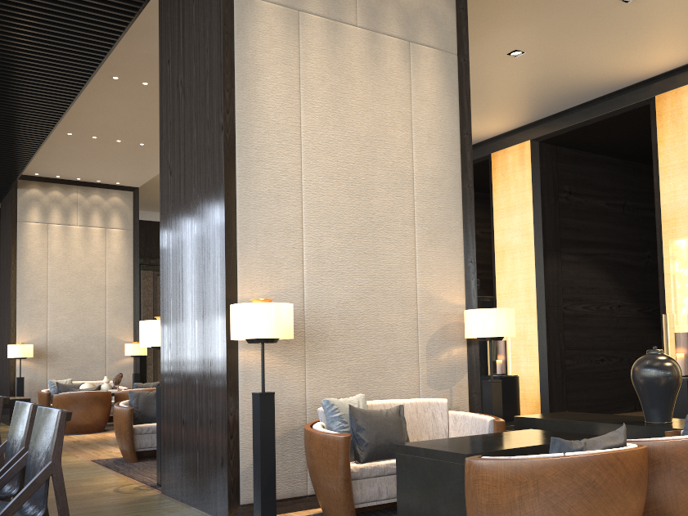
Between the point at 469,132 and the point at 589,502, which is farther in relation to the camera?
the point at 469,132

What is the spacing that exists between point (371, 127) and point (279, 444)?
2.35 metres

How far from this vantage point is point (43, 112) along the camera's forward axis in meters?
8.73

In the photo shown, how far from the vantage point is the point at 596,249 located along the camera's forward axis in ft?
37.0

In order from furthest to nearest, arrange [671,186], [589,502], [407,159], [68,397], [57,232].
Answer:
1. [57,232]
2. [68,397]
3. [671,186]
4. [407,159]
5. [589,502]

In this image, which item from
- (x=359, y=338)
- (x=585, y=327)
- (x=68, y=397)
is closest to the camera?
(x=359, y=338)

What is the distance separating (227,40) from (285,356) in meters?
2.07

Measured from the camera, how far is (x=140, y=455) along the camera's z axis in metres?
7.48

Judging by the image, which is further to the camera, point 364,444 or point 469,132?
point 469,132

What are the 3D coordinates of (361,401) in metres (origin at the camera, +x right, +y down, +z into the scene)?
(0.12, 0.94, 4.67)

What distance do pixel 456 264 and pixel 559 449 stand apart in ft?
9.50

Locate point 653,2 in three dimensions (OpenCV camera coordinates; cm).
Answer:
(303, -250, 720)

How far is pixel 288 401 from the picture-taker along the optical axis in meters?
4.70

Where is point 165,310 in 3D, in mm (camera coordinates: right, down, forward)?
(-1343, 397, 5488)

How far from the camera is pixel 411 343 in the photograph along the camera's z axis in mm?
5294

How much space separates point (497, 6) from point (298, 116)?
326 cm

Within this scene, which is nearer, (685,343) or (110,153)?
(685,343)

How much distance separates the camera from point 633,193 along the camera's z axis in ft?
39.2

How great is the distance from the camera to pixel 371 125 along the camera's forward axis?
5.35 meters

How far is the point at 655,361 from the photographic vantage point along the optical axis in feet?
14.8

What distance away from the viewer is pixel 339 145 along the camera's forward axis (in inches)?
204

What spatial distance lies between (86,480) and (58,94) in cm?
434

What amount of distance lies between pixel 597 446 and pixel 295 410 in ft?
7.60
